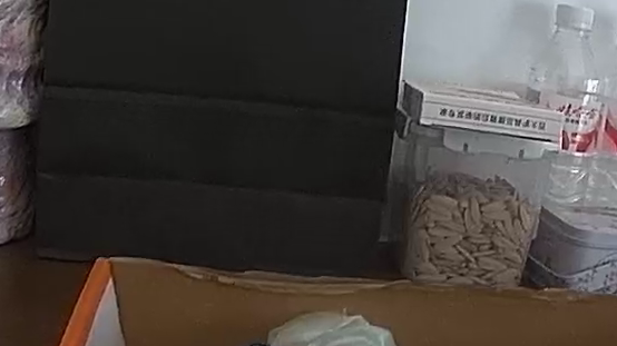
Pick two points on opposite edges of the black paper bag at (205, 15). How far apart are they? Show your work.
True size: about 25.1 cm
Endpoints: (50, 2), (402, 32)
Size in the image = sqrt((402 - 50)^2 + (32 - 2)^2) = 353 px
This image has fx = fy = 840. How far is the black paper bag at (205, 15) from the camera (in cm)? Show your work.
Distance from the camera = focal length * true size / size in the image = 840 * 25.1 / 353 = 59.7 cm
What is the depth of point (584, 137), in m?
0.659
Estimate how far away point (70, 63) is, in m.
0.577
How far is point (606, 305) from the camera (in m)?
0.430
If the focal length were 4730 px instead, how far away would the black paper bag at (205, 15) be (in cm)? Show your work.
Distance from the camera = focal length * true size / size in the image = 4730 * 25.1 / 353 = 336.3 cm
